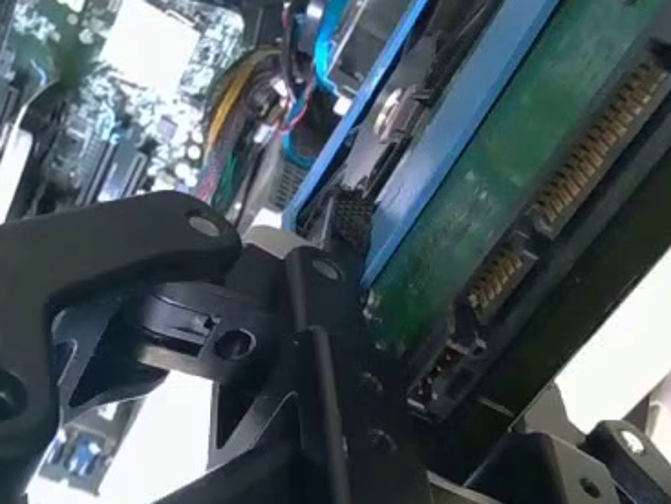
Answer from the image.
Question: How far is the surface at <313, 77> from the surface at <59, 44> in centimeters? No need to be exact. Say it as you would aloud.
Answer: seventeen centimetres

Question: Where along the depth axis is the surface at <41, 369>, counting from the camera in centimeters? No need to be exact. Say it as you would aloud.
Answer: seven centimetres

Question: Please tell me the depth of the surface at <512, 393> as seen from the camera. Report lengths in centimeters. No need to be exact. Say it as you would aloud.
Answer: eleven centimetres

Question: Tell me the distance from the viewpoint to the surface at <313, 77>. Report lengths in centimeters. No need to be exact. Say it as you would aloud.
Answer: thirty-five centimetres

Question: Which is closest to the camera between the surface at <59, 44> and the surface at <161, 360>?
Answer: the surface at <161, 360>

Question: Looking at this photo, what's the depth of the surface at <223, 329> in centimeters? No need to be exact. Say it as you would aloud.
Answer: eleven centimetres

